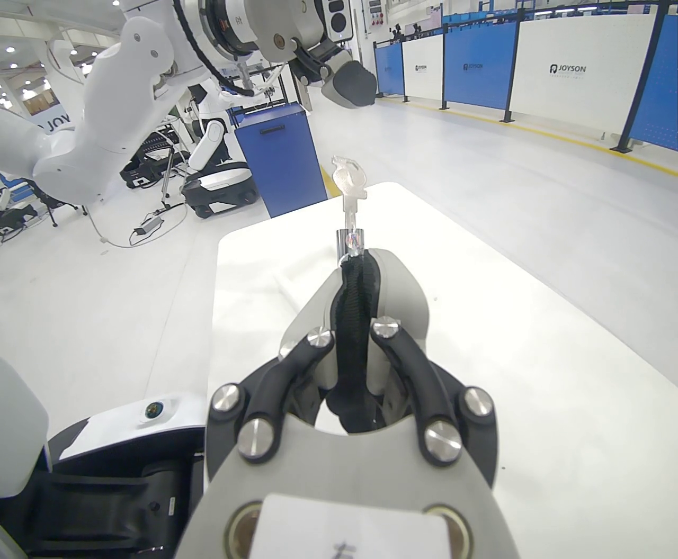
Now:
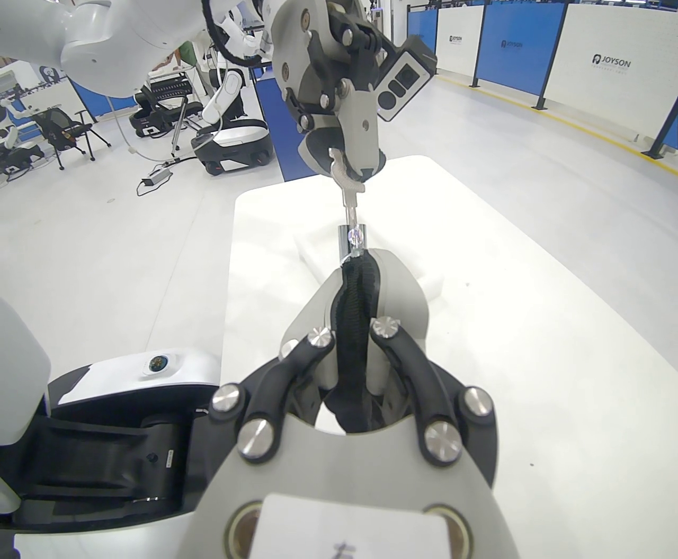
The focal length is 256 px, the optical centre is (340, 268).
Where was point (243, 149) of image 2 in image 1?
[231, 190]
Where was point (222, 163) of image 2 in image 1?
[211, 206]
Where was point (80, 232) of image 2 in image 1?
[76, 285]
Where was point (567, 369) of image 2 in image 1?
[531, 373]
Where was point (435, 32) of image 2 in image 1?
[402, 64]
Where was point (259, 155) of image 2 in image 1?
[246, 194]
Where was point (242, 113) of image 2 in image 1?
[227, 157]
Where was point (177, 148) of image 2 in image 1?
[167, 196]
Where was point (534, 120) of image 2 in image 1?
[503, 133]
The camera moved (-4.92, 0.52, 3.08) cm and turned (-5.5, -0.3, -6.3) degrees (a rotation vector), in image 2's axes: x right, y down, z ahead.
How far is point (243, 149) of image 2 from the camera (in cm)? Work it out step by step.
Match in image 1: (231, 190)
Lens distortion: small
Corrected for the turn = (231, 190) rotated by (5.5, 0.3, 6.3) degrees = (239, 150)
Disparity in x = 239 − 243 = -4 px, too small to triangulate
Depth by eye ≈ 219.8 cm
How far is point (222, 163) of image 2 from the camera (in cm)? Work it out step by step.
Match in image 1: (211, 206)
Lens distortion: small
Corrected for the turn = (211, 206) rotated by (5.5, 0.3, 6.3) degrees = (218, 165)
Disparity in x = 218 − 222 = -4 px, too small to triangulate
Depth by eye ≈ 229.6 cm
